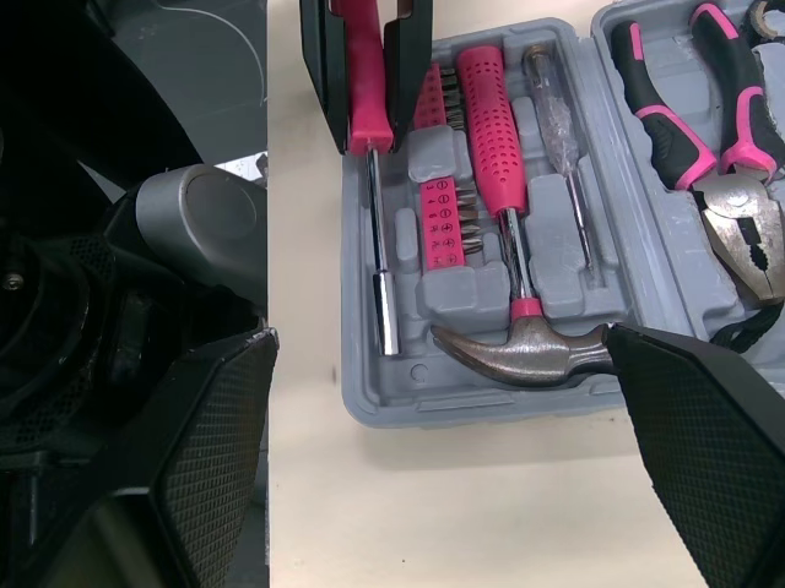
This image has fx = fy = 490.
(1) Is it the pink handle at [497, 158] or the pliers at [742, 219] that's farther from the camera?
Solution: pink handle
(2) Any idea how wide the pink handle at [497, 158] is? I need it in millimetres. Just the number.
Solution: 22
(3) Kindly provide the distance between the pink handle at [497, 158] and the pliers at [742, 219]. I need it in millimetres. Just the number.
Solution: 98
